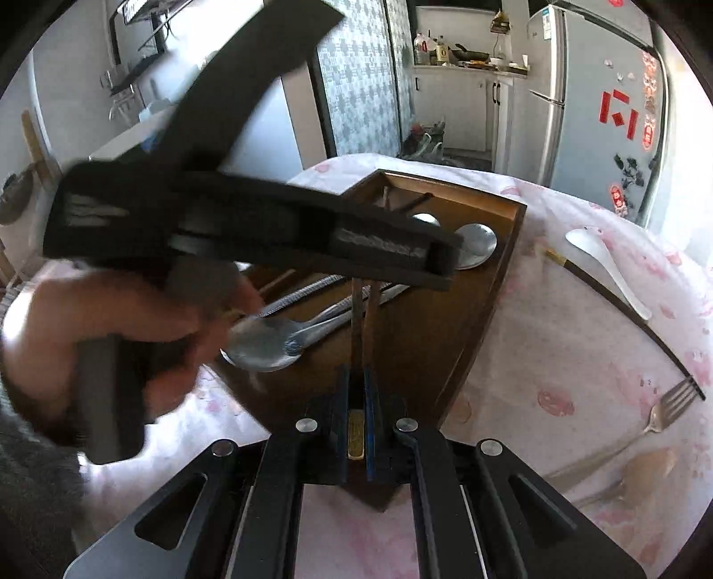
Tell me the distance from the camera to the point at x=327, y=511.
111mm
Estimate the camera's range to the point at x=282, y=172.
682mm
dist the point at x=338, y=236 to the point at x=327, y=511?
135mm
